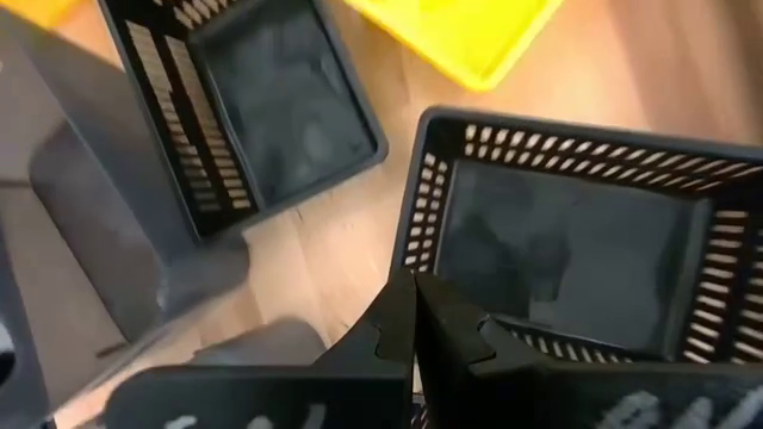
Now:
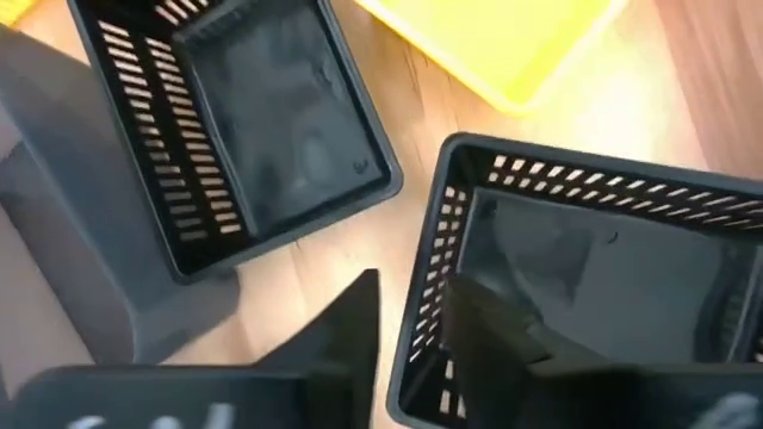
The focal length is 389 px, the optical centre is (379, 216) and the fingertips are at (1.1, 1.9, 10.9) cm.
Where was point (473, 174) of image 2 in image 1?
[452, 147]
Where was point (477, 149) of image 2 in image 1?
[451, 121]
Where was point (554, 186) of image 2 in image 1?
[521, 154]
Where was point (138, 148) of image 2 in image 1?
[163, 132]
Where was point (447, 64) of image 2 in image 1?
[424, 50]
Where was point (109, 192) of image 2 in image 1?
[137, 170]
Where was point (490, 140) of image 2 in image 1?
[460, 110]
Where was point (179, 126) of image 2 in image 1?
[196, 116]
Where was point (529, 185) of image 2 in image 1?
[501, 155]
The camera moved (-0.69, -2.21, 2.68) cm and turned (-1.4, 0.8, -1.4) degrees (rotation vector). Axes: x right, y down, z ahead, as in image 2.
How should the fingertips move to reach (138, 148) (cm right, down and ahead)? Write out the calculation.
Same point in image 1: (163, 132)
Lens distortion: small
Corrected for the turn = (163, 132) rotated by (1.4, -0.8, 1.4) degrees = (157, 116)
Disparity in y = 116 - 148 = -32 px
Pixels from centre = 116 - 216 = -100 px
Depth = (focal length · move down - pixels from centre · move ahead) / disparity = (389 · (-2.21) - (-100) · 2.68) / (-32) = (-859.69 - (-268)) / (-32) = -591.69 / (-32) = 18.5 cm
Right of the camera = (x - centre x) · depth / focal length = (138 - 379) · 18.5 / 389 = -11.5 cm
Down from the camera = (y - centre y) · depth / focal length = (148 - 216) · 18.5 / 389 = -3.2 cm
From the fingertips = (right, down, depth) - fingertips = (-11.5, -3.2, 18.5) - (1.1, 1.9, 10.9) = (-12.6, -5.1, 7.6) cm
Between the fingers? no
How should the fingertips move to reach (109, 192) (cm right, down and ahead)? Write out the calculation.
Same point in image 1: (137, 170)
Lens distortion: small
Corrected for the turn = (137, 170) rotated by (1.4, -0.8, 1.4) degrees = (130, 154)
Disparity in y = 154 - 192 = -38 px
Pixels from centre = 154 - 216 = -62 px
Depth = (focal length · move down - pixels from centre · move ahead) / disparity = (389 · (-2.21) - (-62) · 2.68) / (-38) = (-859.69 - (-166.16)) / (-38) = -693.53 / (-38) = 18.3 cm
Right of the camera = (x - centre x) · depth / focal length = (109 - 379) · 18.3 / 389 = -12.7 cm
Down from the camera = (y - centre y) · depth / focal length = (192 - 216) · 18.3 / 389 = -1.1 cm
From the fingertips = (right, down, depth) - fingertips = (-12.7, -1.1, 18.3) - (1.1, 1.9, 10.9) = (-13.8, -3.0, 7.4) cm
Between the fingers? no
